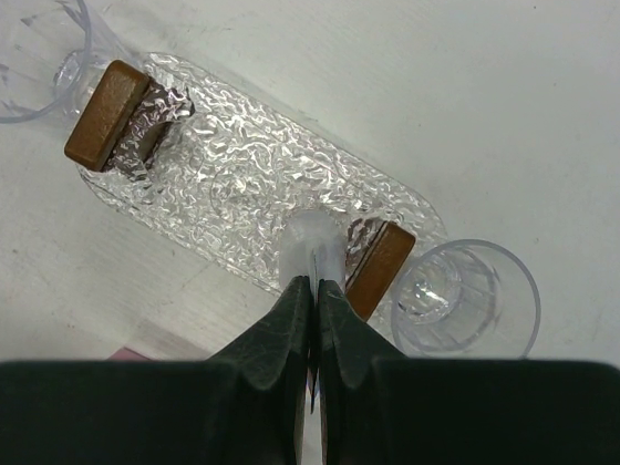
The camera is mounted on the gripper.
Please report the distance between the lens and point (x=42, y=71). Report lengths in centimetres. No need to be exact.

Around 31 centimetres.

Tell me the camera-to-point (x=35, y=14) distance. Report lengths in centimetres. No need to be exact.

Around 30 centimetres.

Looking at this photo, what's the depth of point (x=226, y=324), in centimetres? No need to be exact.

Around 33 centimetres.

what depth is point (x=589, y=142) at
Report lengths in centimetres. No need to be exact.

Around 32 centimetres.

